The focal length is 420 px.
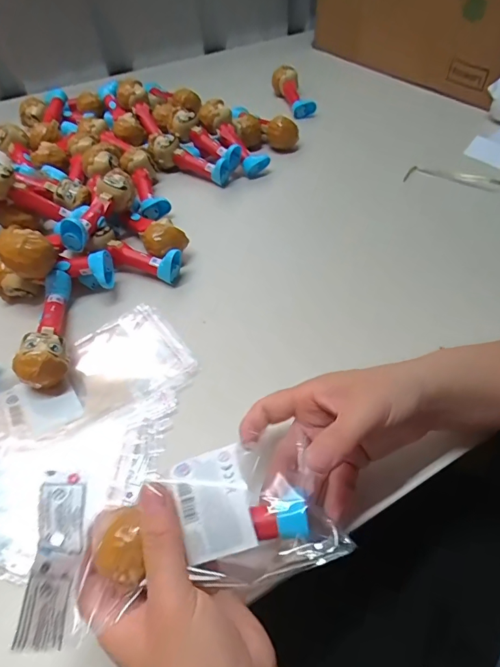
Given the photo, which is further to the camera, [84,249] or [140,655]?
[84,249]

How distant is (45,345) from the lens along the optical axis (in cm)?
36.3

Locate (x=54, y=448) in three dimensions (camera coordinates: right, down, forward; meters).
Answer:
(-0.157, 0.092, 0.340)

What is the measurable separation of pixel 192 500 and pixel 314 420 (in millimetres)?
105

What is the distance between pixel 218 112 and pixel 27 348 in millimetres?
422

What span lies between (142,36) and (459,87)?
0.673m

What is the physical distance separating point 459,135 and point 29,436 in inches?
32.48

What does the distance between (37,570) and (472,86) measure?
0.933 metres

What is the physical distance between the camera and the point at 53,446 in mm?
341

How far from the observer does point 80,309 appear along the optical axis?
1.460 feet

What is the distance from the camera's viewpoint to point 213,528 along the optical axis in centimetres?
23.6

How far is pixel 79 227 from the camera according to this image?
0.416 metres

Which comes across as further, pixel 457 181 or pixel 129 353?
pixel 457 181

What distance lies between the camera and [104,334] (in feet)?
1.375

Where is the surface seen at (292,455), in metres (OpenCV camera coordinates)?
(0.031, 0.088, 0.307)

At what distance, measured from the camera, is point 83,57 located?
31.48 inches

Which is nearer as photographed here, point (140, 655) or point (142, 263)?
point (140, 655)

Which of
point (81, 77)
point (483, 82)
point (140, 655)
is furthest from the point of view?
point (81, 77)

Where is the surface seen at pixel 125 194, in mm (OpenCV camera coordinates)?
(-142, -158, 481)

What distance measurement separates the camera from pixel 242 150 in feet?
1.895

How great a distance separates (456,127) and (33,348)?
0.791 m

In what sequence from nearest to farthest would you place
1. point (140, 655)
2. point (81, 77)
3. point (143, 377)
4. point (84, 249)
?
point (140, 655) → point (143, 377) → point (84, 249) → point (81, 77)

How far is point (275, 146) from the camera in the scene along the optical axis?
64.5 centimetres
